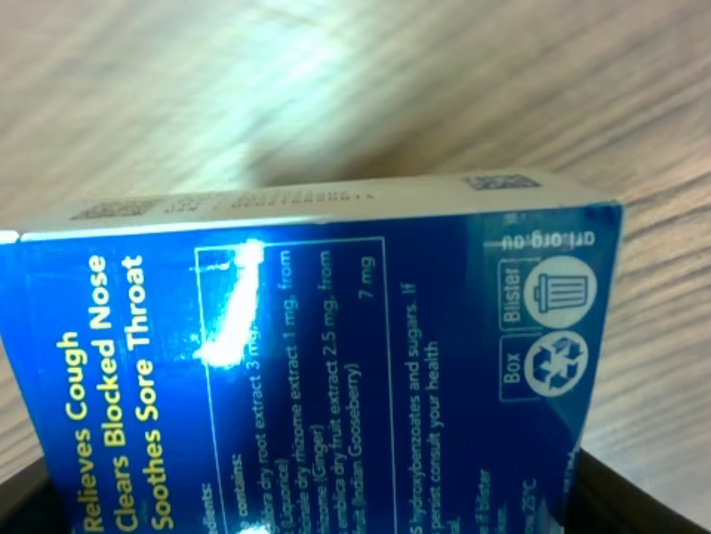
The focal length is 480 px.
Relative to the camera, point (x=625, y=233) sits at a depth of sixteen centimetres.
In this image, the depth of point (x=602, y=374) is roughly seventeen centimetres.
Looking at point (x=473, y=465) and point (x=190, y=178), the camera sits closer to point (x=473, y=465).
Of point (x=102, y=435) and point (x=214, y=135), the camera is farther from point (x=214, y=135).
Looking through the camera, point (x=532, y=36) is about fourteen centimetres away.
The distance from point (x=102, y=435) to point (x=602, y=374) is seventeen centimetres.
